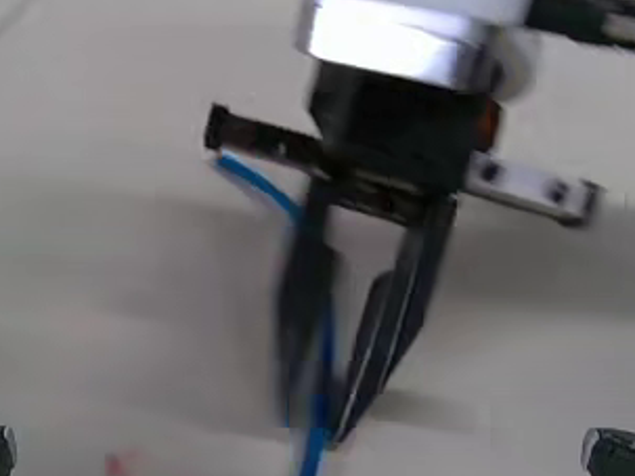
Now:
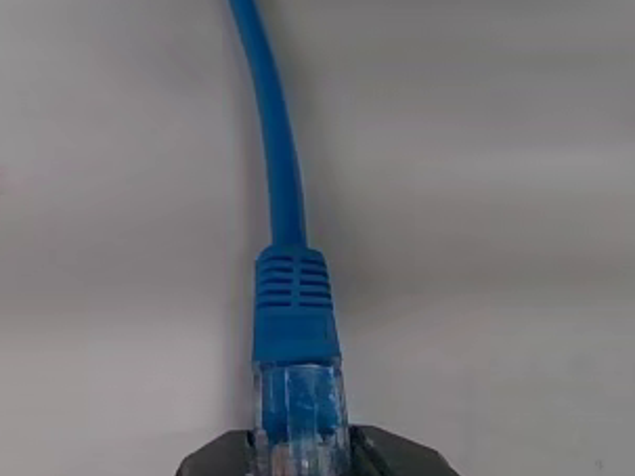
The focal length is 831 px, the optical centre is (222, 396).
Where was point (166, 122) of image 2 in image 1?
[255, 442]
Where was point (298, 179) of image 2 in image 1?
out of view
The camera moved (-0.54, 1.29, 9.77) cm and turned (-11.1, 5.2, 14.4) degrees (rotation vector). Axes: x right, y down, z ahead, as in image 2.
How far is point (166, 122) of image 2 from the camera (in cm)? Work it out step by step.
In image 1: (255, 442)
Lens distortion: small
Corrected for the turn = (255, 442) rotated by (11.1, -5.2, -14.4) degrees = (170, 282)
Shift in y = 282 - 122 = 160 px
Pixels from centre = 282 - 396 = -114 px
Depth = (focal length * move down - pixels from centre * move ahead) / shift = (831 * 1.29 - (-114) * 9.77) / 160 = (1071.99 - (-1113.78)) / 160 = 2185.77 / 160 = 13.7 cm
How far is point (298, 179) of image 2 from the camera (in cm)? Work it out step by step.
In image 1: out of view, so can't triangulate
Depth ~ 12.1 cm
